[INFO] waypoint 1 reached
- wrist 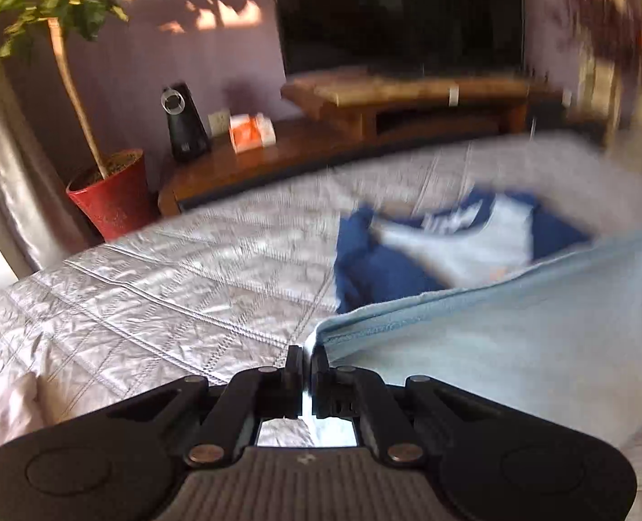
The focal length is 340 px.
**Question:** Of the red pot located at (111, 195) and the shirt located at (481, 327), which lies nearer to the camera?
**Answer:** The shirt.

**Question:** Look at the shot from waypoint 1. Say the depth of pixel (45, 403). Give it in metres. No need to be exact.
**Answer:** 0.21 m.

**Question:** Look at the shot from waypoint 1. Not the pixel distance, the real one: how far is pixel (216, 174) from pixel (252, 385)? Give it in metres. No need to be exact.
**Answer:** 0.83 m.

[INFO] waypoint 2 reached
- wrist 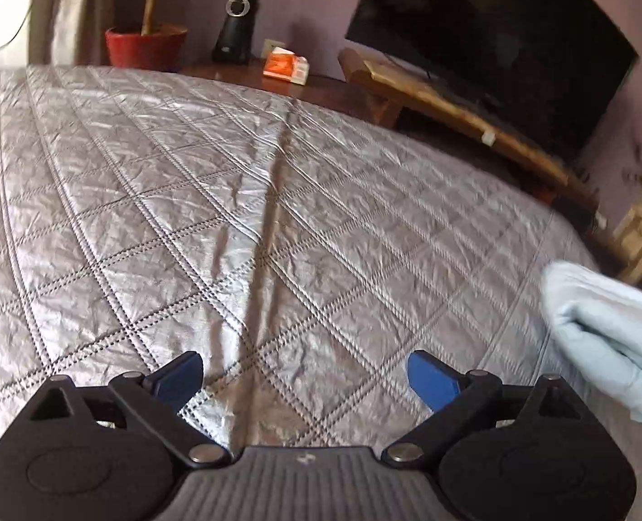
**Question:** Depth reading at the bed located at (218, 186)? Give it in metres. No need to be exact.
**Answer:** 0.30 m.

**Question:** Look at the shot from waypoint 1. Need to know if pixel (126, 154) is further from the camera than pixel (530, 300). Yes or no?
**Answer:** Yes.

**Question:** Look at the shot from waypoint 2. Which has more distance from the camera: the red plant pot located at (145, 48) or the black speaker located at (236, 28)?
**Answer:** The black speaker.

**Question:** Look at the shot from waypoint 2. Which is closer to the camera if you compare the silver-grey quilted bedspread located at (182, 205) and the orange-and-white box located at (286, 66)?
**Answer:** The silver-grey quilted bedspread.

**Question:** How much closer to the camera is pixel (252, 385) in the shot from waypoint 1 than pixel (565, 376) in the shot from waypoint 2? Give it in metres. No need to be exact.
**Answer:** 0.19 m.

